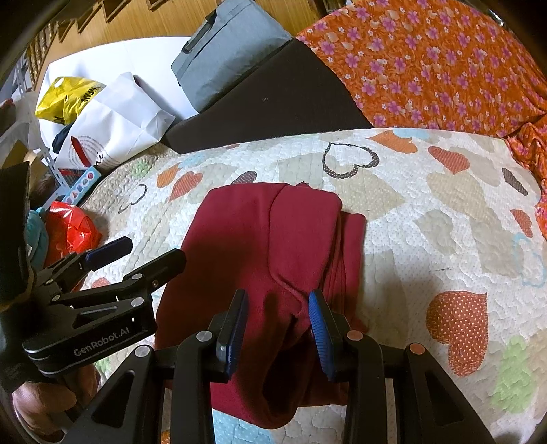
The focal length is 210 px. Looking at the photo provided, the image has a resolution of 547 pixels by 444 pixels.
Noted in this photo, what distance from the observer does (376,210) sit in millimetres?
254

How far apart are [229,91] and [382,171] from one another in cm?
45.0

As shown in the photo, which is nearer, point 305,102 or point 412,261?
point 412,261

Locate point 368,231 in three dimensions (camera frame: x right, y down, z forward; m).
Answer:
(0.113, -0.011, 0.238)

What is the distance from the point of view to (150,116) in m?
0.544

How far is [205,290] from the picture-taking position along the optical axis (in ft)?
0.609

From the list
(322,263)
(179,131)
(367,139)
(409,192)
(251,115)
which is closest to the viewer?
(322,263)

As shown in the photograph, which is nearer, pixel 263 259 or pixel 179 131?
pixel 263 259

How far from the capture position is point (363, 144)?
363 mm

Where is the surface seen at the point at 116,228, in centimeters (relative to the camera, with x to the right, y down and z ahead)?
(-39.4, -2.8, 41.8)

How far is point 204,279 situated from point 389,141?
414mm

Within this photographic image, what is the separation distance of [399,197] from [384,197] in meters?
0.023

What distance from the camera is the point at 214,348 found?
0.074m

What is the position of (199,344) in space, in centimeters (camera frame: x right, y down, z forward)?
(-2.9, 4.1, 7.1)

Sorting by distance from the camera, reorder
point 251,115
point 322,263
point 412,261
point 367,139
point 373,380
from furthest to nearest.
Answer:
point 251,115 > point 367,139 > point 412,261 > point 322,263 > point 373,380

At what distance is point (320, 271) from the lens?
162 mm

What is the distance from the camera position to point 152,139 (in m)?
0.581

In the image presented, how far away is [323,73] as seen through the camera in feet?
1.173

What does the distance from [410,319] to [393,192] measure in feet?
0.597

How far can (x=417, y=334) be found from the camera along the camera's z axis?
0.150 meters

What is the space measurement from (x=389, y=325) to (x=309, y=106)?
481 mm

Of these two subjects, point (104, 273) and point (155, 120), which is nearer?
point (104, 273)

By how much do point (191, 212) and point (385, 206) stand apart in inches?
12.48
